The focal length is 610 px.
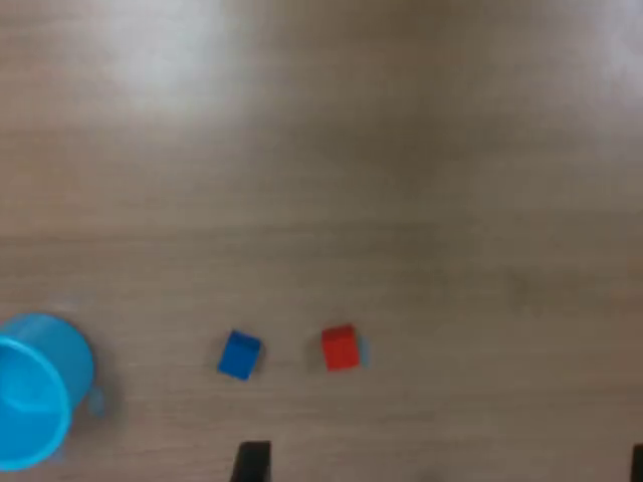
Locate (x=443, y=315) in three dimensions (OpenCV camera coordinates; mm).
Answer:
(97, 58, 485)

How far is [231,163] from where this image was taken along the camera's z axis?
1.501 ft

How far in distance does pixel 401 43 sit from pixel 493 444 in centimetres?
32.6

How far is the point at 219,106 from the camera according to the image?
1.474 ft

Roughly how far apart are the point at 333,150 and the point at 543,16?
17.5 centimetres

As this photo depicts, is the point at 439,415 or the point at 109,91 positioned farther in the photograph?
the point at 439,415

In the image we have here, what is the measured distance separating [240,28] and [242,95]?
0.151ft

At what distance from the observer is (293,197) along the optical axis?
0.46 metres

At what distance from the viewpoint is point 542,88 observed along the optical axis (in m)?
0.45

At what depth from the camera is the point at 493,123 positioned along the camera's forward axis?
1.491 ft

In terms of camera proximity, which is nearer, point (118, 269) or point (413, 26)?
point (413, 26)

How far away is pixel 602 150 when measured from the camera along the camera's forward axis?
460mm

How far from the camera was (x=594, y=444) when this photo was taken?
0.51m

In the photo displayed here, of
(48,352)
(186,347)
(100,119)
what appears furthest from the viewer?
(186,347)

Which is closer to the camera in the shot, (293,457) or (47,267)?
(47,267)

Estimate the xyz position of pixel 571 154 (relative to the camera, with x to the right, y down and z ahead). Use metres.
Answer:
(0.186, -0.066, 0.460)

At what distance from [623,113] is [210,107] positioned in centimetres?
30.2

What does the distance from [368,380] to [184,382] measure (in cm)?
14.7

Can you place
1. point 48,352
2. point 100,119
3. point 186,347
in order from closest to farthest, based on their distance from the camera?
point 48,352 → point 100,119 → point 186,347

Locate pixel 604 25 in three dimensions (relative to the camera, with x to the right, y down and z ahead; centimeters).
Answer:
(20.2, -15.5, 44.2)

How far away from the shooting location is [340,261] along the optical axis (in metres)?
0.47

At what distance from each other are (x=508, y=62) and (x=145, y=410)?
386 mm

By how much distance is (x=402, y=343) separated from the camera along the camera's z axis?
48.9 cm
